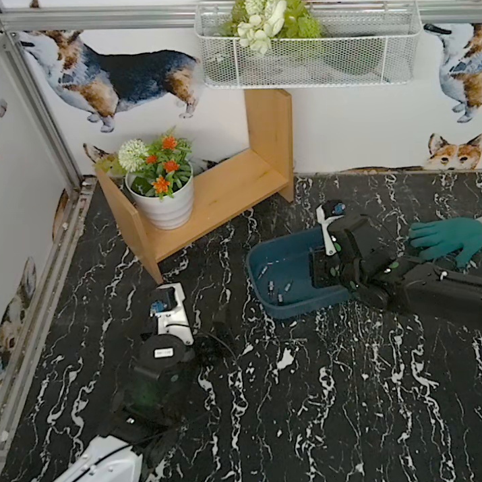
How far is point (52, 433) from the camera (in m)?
0.857
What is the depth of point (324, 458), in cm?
82.7
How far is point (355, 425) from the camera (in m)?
0.862
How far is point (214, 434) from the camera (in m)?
0.853
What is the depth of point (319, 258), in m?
0.860
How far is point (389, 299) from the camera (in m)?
0.708
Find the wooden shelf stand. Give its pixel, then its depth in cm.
(242, 179), 114.5 cm
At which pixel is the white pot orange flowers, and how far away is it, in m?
(160, 179), 0.944 m
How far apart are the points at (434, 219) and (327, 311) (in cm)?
34.8
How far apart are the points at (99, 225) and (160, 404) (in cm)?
62.4
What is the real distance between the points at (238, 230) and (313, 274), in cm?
32.9
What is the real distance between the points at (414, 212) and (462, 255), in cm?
15.3
